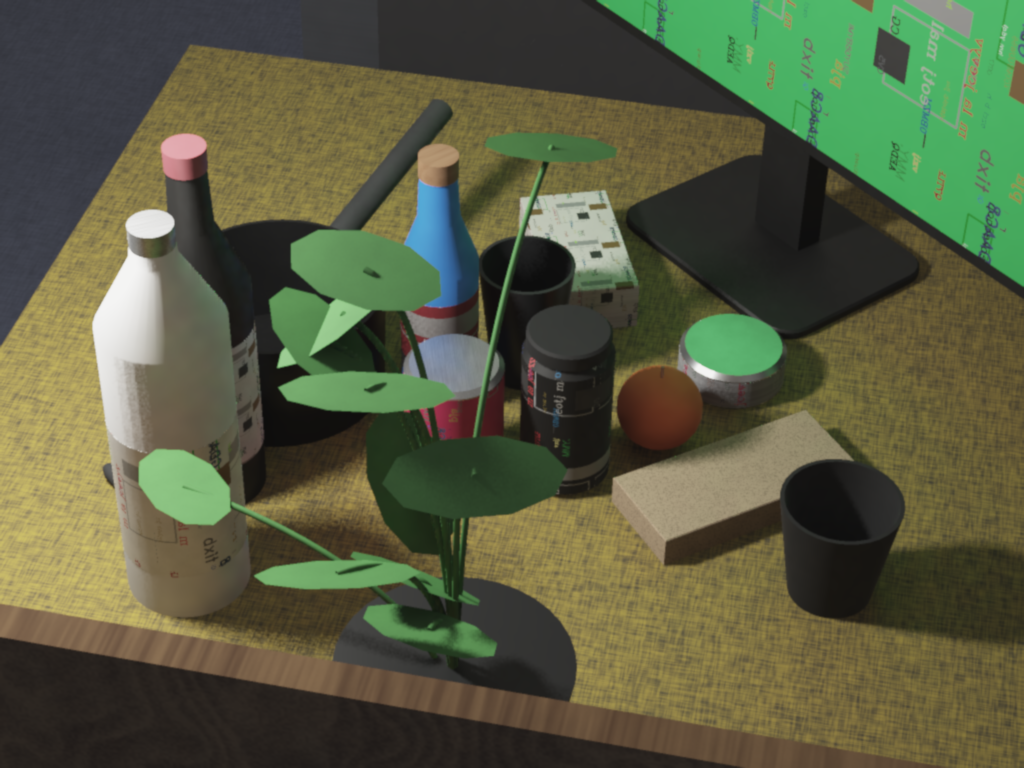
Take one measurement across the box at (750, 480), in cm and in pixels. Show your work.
Physical span ≈ 17.6 cm
Edge pixels: (631, 524), (842, 448)
Apparent span = √((842 - 631)² + (524 - 448)²) = 224 px
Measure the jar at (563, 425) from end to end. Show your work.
Physical span ≈ 14.5 cm
Edge pixels: (560, 494), (571, 305)
Apparent span = √((571 - 560)² + (494 - 305)²) = 189 px
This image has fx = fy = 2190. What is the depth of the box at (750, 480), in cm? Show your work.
Depth = focal length · physical span / apparent span = 2190 · 17.6 / 224 = 172.1 cm
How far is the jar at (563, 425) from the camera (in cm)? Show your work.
Depth = focal length · physical span / apparent span = 2190 · 14.5 / 189 = 168.0 cm
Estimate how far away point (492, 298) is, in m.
1.682
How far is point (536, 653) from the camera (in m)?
1.342
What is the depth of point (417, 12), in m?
3.186
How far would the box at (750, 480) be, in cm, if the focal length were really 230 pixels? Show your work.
Depth = focal length · physical span / apparent span = 230 · 17.6 / 224 = 18.1 cm
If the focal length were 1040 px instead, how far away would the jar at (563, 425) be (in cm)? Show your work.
Depth = focal length · physical span / apparent span = 1040 · 14.5 / 189 = 79.8 cm
